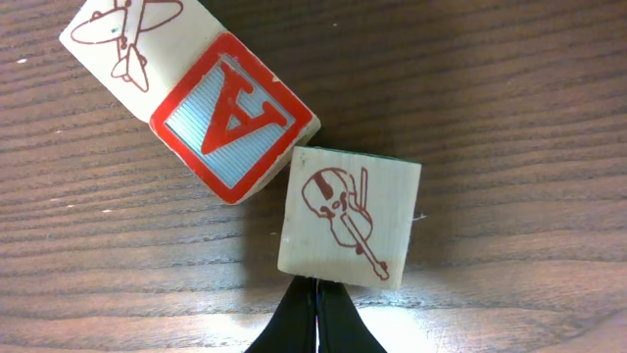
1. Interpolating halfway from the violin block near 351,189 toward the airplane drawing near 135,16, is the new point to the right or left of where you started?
left
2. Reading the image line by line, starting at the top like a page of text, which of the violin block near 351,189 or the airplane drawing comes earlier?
the airplane drawing
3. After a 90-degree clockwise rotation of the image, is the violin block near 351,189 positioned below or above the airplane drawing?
below
